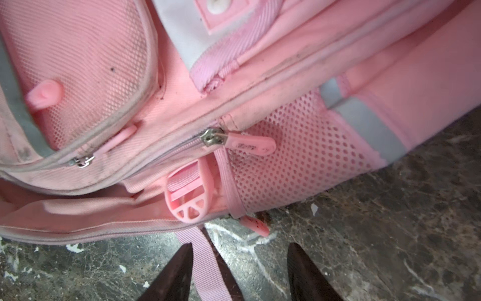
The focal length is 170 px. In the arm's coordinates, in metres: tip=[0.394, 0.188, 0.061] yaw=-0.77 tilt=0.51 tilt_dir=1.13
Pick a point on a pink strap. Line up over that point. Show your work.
Pink strap: at (211, 286)
Going straight down, the gripper lands at: (245, 224)
Gap right in the picture ≈ -0.031 m
Gap up in the picture ≈ -0.053 m
Picture right, in the arm's axes = (cos(yaw), sin(yaw)) = (cos(-0.77), sin(-0.77)) = (0.718, -0.696)
Picture up, in the arm's axes = (-sin(yaw), cos(yaw)) = (0.696, 0.718)
Move = gap right * picture right + gap up * picture up = -0.031 * (0.718, -0.696) + (-0.053) * (0.696, 0.718) = (-0.059, -0.016) m
New position = tip + move = (0.394, 0.188) + (-0.059, -0.016) = (0.335, 0.172) m
Distance to move = sqrt((-0.059)^2 + (-0.016)^2) = 0.061 m
Lined up before the move (within 0.02 m)? 0.061 >= 0.02, so no
